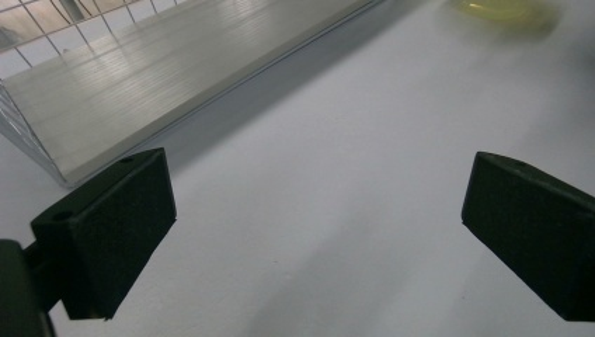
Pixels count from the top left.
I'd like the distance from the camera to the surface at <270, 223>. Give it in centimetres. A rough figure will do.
18
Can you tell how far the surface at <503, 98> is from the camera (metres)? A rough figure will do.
0.24
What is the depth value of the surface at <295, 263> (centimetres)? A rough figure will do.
16
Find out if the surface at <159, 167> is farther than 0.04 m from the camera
yes
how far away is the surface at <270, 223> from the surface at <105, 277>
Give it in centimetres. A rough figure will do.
12
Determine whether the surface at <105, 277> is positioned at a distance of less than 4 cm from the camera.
no
